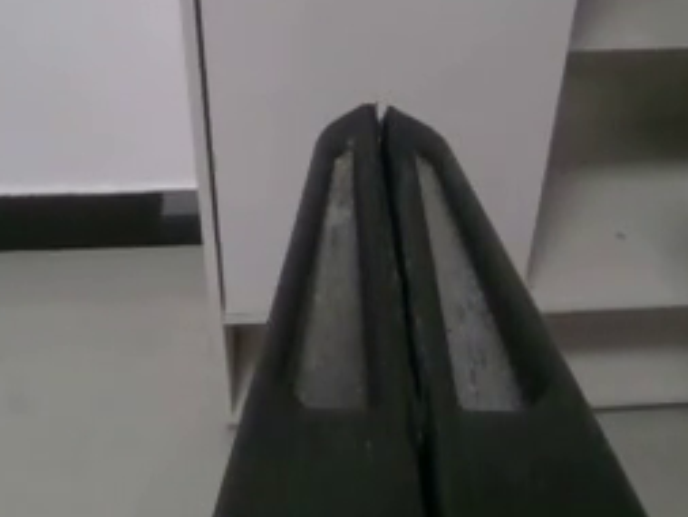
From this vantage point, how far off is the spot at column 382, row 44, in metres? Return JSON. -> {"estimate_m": 0.548}
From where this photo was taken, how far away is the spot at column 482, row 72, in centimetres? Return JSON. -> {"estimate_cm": 57.1}
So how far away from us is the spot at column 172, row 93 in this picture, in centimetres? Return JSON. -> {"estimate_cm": 83.2}
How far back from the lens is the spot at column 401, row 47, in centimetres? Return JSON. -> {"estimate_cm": 55.1}
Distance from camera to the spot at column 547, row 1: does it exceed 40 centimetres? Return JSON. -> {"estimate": true}
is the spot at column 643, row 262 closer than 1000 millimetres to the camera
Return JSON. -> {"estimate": true}
